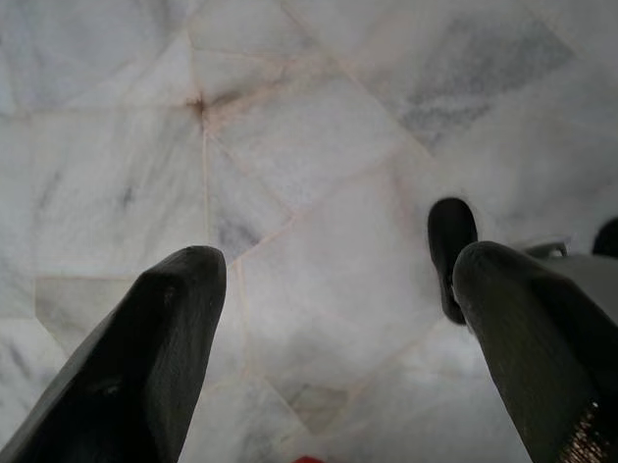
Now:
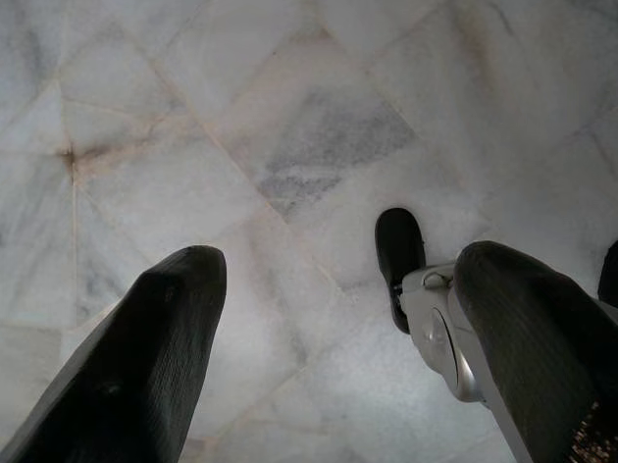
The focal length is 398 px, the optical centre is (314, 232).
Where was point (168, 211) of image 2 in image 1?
[304, 153]
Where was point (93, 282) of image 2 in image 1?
[226, 231]
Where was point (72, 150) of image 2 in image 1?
[201, 99]
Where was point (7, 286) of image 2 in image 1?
[138, 242]
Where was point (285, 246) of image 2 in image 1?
[432, 181]
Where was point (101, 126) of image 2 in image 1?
[232, 71]
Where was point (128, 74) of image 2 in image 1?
[258, 16]
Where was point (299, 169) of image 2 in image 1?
[444, 99]
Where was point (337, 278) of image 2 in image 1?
[490, 210]
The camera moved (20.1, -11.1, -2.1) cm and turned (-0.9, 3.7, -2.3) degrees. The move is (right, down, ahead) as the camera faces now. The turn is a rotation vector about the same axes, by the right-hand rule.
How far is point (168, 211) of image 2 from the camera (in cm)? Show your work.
In image 1: (304, 153)
Lens distortion: small
Corrected for the turn = (304, 153) rotated by (0.9, -3.7, 2.3) degrees = (281, 145)
Shift in x = 281 − 168 = 113 px
Pixels from centre = 281 − 314 = -33 px
Depth = (focal length × move right − pixels from centre × move ahead) / shift = (398 × 20.1 − (-33) × (-2.1)) / 113 = (7999.8 − 69.3) / 113 = 7930.5 / 113 = 70.2 cm
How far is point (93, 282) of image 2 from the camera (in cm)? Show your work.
In image 1: (226, 231)
Lens distortion: small
Corrected for the turn = (226, 231) rotated by (0.9, -3.7, 2.3) degrees = (199, 221)
Shift in x = 199 − 93 = 106 px
Pixels from centre = 199 − 314 = -115 px
Depth = (focal length × move right − pixels from centre × move ahead) / shift = (398 × 20.1 − (-115) × (-2.1)) / 106 = (7999.8 − 241.5) / 106 = 7758.3 / 106 = 73.2 cm
